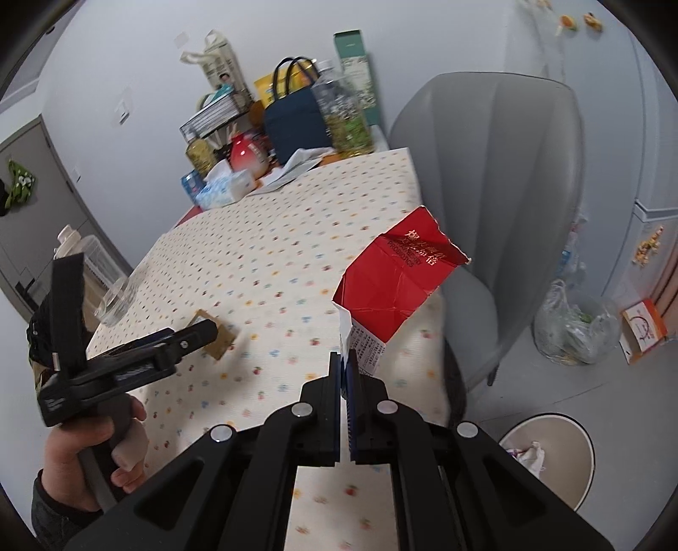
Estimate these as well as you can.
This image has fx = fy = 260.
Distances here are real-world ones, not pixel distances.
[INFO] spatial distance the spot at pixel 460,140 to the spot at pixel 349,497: 23.6 inches
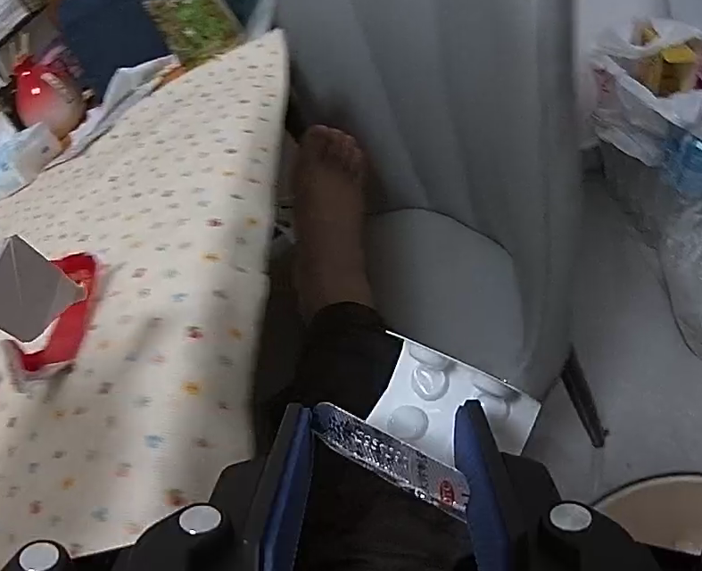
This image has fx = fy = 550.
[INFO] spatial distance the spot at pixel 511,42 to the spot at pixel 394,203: 16.1 inches
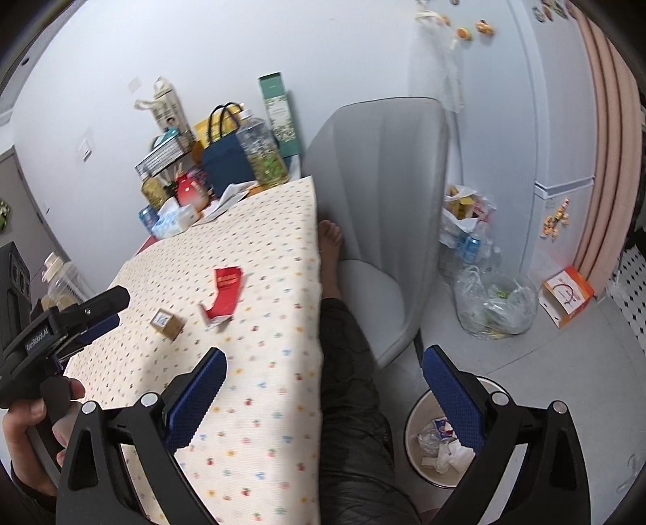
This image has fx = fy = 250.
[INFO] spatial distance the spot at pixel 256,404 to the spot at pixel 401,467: 29.5 inches
